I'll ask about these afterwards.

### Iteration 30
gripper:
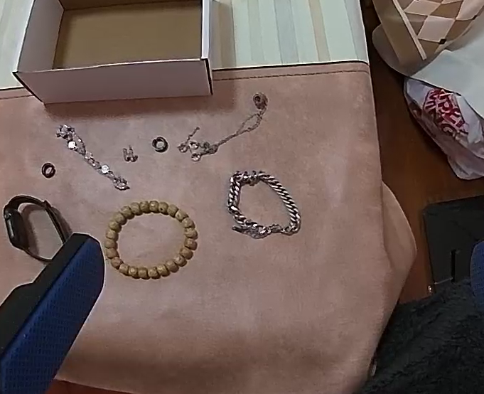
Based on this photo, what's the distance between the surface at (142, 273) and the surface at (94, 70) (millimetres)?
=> Around 178 mm.
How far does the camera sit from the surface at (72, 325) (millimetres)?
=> Around 98 mm.
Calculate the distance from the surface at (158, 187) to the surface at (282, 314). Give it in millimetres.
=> Around 155 mm.

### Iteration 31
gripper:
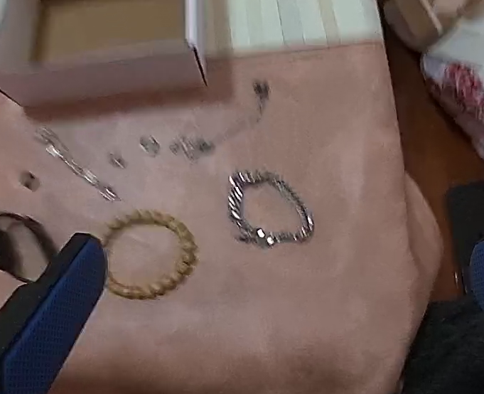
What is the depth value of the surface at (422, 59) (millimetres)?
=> Around 747 mm.
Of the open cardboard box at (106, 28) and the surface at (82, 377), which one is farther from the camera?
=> The open cardboard box at (106, 28).
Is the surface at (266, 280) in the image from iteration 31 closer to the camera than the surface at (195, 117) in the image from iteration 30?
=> Yes.
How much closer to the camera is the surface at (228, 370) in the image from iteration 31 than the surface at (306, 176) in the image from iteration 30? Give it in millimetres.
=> 76 mm.

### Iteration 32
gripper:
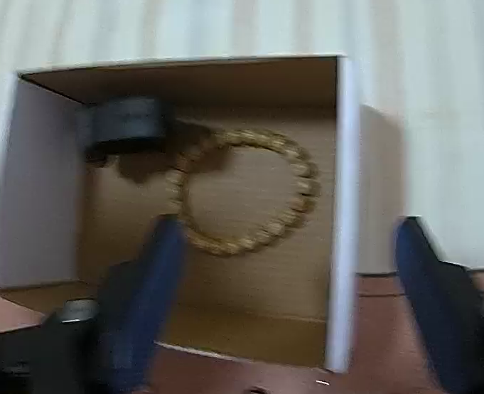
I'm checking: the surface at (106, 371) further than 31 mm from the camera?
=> Yes.

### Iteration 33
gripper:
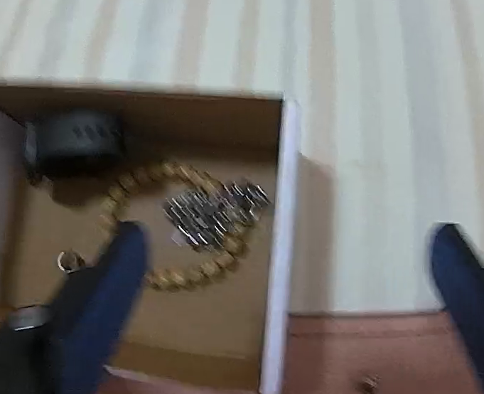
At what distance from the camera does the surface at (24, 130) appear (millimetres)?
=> Around 255 mm.

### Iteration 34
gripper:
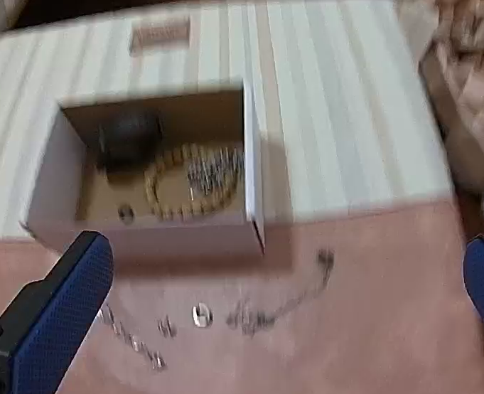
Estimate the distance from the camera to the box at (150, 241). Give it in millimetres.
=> Around 320 mm.
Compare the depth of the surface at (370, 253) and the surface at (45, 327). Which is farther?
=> The surface at (370, 253).
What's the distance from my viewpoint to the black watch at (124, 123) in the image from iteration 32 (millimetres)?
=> Around 202 mm.
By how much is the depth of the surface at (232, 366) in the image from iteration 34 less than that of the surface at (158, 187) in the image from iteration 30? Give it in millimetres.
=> 86 mm.
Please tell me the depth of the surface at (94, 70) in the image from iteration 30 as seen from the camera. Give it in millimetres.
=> Around 351 mm.
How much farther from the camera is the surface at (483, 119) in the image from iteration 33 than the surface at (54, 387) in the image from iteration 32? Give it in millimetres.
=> 167 mm.
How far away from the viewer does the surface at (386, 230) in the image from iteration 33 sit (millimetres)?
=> Around 227 mm.
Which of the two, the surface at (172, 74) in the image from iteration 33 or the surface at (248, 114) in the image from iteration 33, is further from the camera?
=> The surface at (172, 74) in the image from iteration 33.
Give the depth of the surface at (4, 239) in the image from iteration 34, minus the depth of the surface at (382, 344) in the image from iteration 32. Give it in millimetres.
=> 178 mm.
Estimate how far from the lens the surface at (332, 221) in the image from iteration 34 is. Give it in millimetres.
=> Around 351 mm.
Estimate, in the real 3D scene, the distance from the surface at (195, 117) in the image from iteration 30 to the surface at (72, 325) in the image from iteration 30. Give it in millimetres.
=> Around 330 mm.
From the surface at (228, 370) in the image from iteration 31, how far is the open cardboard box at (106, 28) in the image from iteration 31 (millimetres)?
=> Around 313 mm.
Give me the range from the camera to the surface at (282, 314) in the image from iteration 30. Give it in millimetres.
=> Around 369 mm.
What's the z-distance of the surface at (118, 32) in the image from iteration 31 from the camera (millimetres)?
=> Around 374 mm.
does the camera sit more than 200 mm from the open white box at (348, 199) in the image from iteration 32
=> No.
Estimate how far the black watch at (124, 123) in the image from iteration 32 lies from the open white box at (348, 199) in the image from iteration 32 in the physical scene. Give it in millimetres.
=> Around 111 mm.
